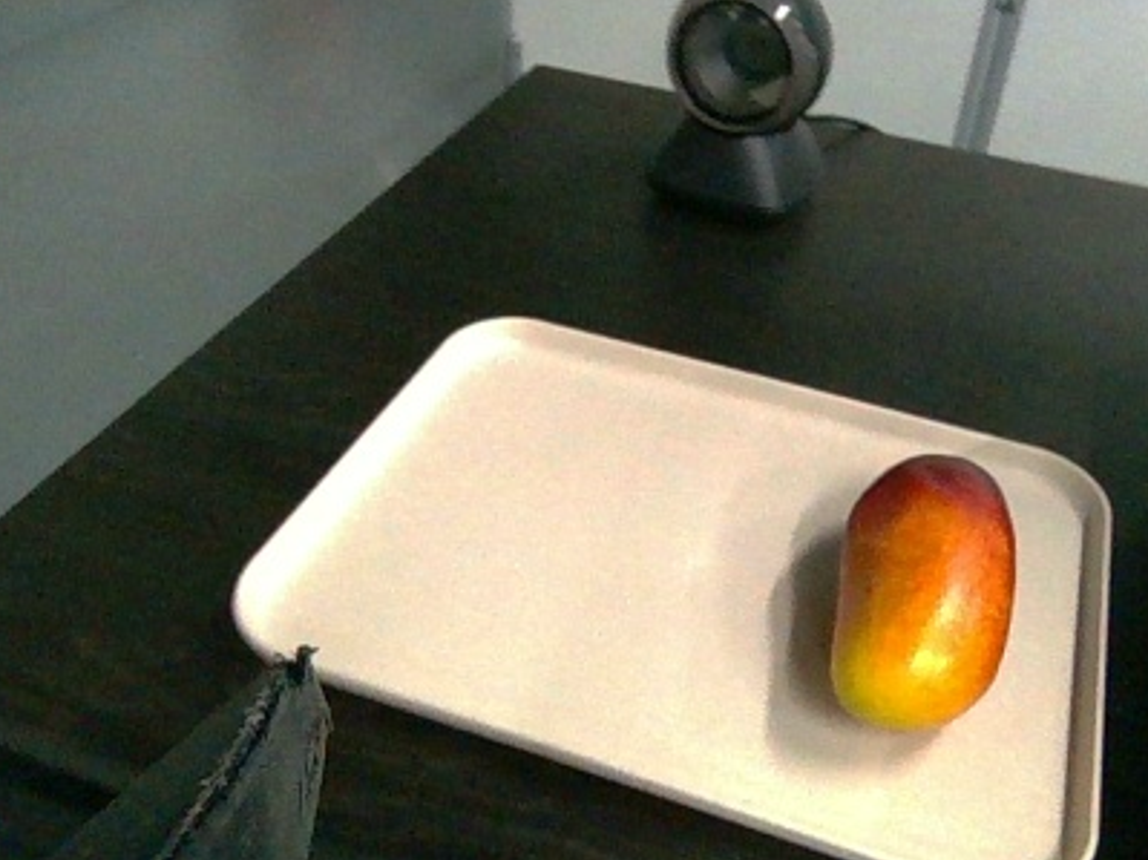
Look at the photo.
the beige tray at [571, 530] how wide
The true width of the beige tray at [571, 530] is 30.1 centimetres.
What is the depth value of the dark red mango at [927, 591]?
The dark red mango at [927, 591] sits 37.7 centimetres from the camera.
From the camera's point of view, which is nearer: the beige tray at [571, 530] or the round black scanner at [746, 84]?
Comparing the beige tray at [571, 530] with the round black scanner at [746, 84], the nearer to the camera is the beige tray.
